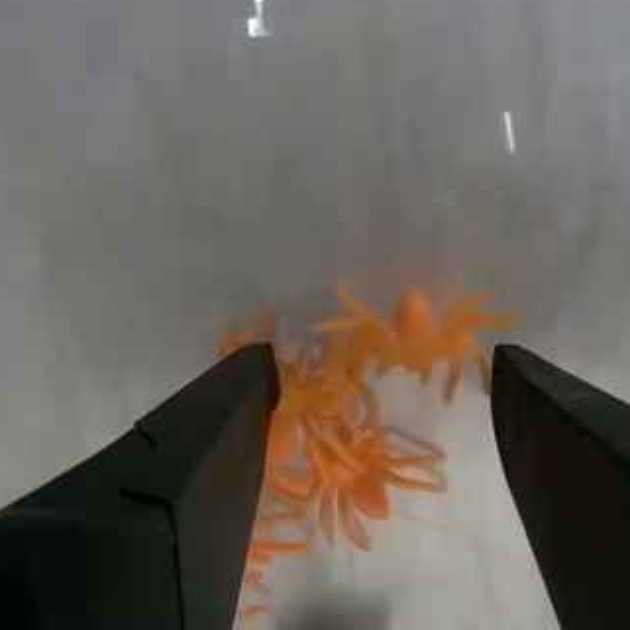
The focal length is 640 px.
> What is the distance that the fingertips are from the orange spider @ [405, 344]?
0.3 in
